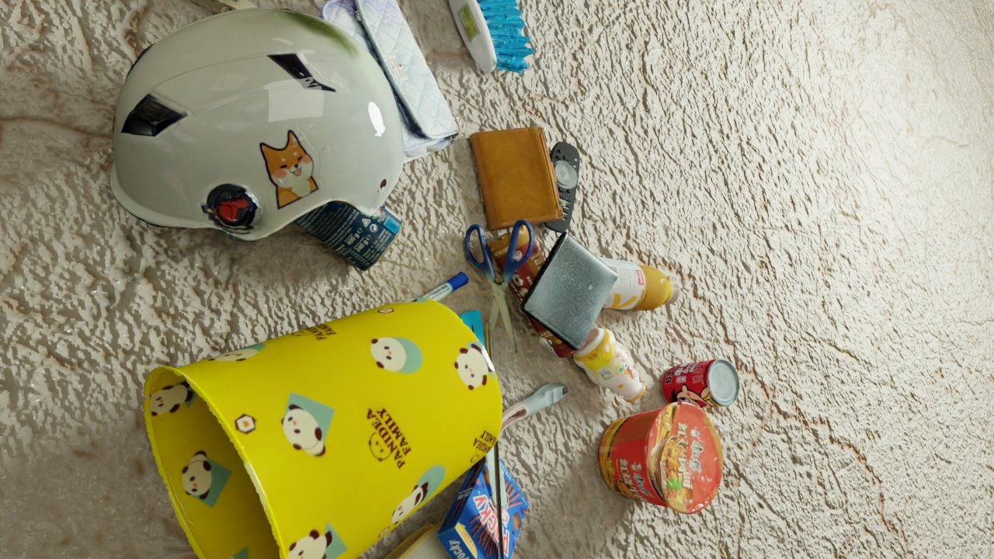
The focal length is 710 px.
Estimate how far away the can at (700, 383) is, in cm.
101.5
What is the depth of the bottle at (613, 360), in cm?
95.2
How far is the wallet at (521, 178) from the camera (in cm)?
93.9
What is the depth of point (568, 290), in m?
0.88
